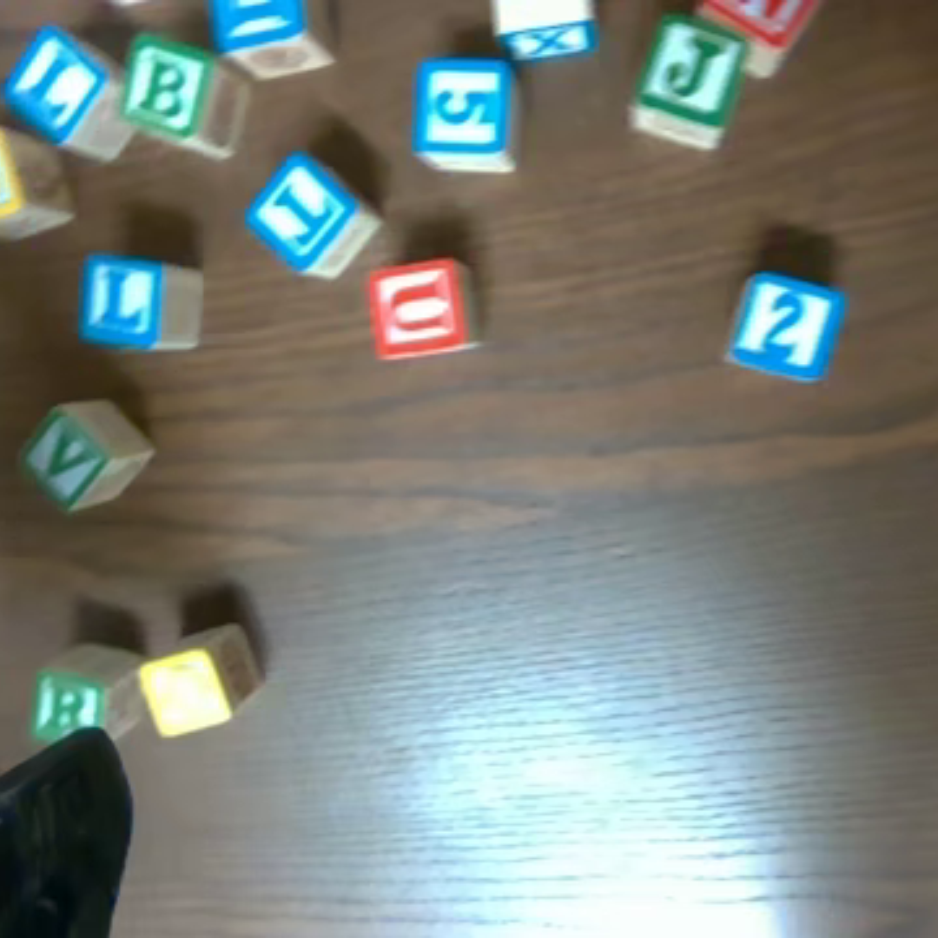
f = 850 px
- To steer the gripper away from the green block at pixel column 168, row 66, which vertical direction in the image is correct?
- Down.
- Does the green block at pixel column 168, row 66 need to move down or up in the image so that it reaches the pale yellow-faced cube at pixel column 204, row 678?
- Down.
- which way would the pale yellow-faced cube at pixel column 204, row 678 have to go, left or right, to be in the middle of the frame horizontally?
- Right.
